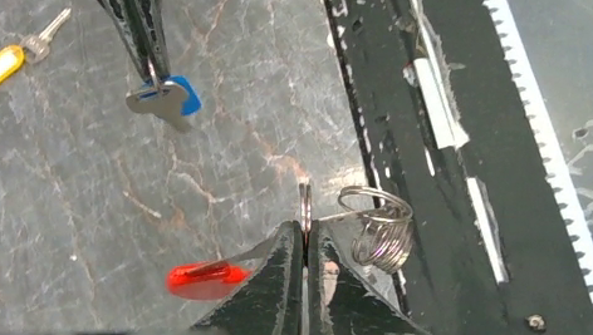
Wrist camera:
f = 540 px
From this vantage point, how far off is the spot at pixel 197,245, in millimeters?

374 mm.

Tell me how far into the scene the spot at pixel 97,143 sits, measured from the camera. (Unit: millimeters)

Close to 404 mm.

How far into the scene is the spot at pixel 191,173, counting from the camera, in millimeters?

Its depth is about 389 mm.

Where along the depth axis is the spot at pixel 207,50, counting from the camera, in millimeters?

It's about 416 mm away.

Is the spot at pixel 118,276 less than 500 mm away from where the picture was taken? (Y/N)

Y

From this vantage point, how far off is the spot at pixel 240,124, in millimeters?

Around 395 mm.

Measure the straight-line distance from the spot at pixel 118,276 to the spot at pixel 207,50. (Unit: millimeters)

roughly 177 mm

